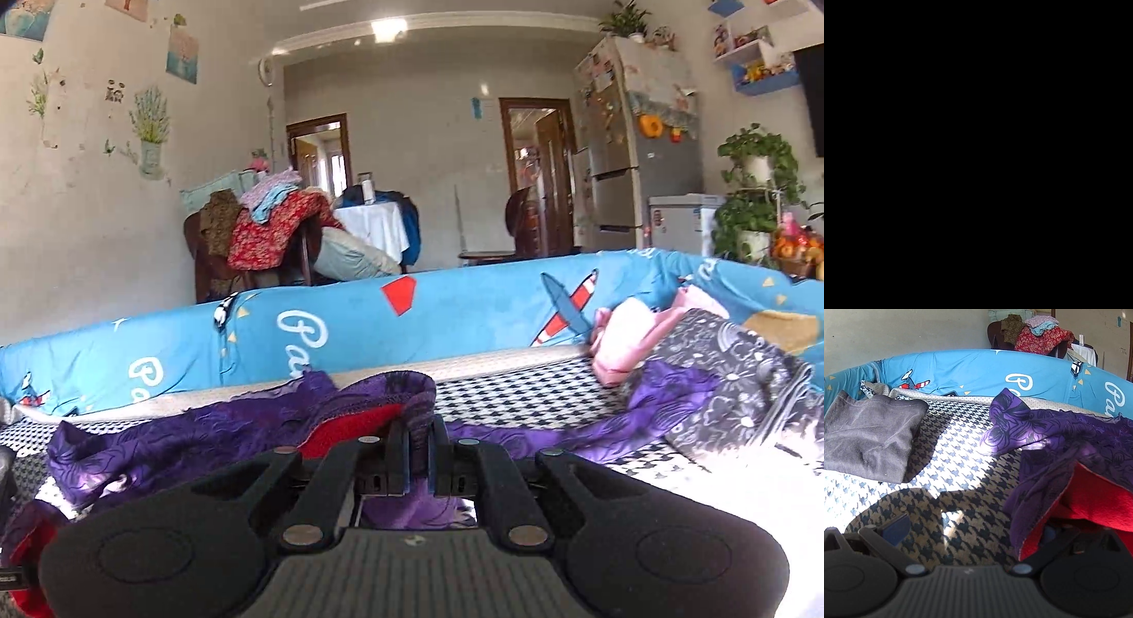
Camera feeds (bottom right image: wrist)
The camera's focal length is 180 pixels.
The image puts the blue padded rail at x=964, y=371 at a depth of 52.5 centimetres.
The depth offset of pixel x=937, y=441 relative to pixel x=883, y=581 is 30.1 centimetres.
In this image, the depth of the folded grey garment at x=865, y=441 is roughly 25.3 centimetres.
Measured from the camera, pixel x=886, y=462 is 23.1 centimetres away.
